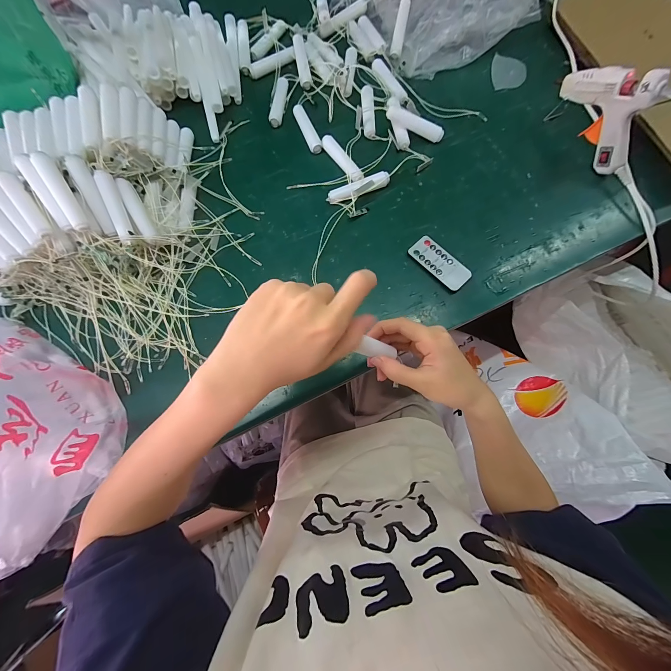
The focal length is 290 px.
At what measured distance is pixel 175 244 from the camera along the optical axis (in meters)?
0.386

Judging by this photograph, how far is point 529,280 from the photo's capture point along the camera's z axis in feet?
1.255

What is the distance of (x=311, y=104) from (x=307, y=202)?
0.608 ft

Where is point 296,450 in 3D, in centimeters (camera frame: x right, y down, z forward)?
(-7.9, 23.4, 58.8)

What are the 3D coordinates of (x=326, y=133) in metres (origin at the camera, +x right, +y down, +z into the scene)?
(-0.014, -0.312, 0.446)

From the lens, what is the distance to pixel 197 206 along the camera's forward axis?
420 millimetres

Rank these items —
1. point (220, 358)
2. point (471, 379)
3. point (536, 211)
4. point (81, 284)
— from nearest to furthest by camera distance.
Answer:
point (220, 358) → point (471, 379) → point (81, 284) → point (536, 211)

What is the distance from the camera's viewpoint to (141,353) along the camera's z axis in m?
0.369

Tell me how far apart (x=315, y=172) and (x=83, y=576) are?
1.655 ft

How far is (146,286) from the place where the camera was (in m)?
0.384

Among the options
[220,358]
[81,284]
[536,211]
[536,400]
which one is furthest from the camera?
[536,400]

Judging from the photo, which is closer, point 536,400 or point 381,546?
point 381,546

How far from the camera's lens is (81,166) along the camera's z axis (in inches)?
13.56

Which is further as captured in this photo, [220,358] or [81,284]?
[81,284]

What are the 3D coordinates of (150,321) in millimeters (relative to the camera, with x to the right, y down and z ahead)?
(-237, -18, 370)

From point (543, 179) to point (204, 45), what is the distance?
1.838ft

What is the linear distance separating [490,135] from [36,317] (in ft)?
2.284

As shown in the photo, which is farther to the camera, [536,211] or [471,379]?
[536,211]

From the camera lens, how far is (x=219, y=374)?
0.643ft

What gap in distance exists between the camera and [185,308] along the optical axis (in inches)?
15.02

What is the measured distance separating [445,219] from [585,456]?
431mm

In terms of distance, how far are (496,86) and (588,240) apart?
0.309m

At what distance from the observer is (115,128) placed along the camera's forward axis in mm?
372
